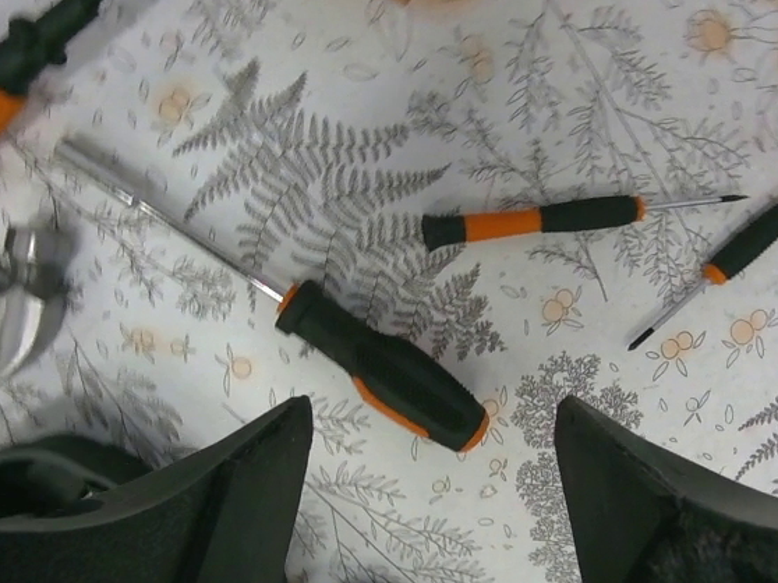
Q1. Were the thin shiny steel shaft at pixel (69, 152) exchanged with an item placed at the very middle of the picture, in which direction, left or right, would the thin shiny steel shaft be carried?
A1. right

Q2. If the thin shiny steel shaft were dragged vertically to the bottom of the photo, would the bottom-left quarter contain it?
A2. yes

